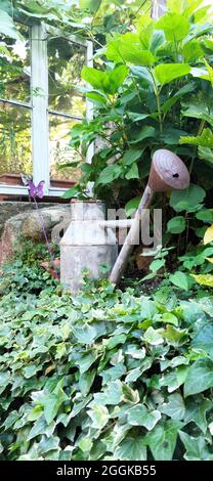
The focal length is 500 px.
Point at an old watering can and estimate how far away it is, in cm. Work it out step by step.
Location: (100, 231)
Endpoints: (60, 278), (179, 159)
Size in pixels = sqrt((179 - 60)^2 + (278 - 159)^2) = 168 px
Real size: about 51.6 cm
Distance from the camera = focal length * real size / size in pixels = 500 * 51.6 / 168 = 153.6 cm
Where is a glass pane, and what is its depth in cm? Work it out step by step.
Location: (66, 77)
Endpoints: (62, 39), (70, 114)
Size in pixels = sqrt((70 - 62)^2 + (114 - 39)^2) = 75 px
Real size: about 36.1 cm
Distance from the camera = focal length * real size / size in pixels = 500 * 36.1 / 75 = 240.7 cm
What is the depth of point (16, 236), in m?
1.916
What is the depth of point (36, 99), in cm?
229.1
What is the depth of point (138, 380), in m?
1.005
